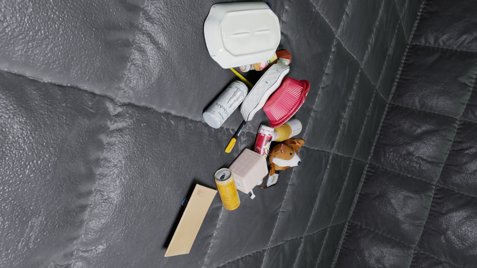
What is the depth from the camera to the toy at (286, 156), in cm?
127.8
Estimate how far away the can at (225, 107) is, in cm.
94.5
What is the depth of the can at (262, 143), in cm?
118.9
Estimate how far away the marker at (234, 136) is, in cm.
107.7
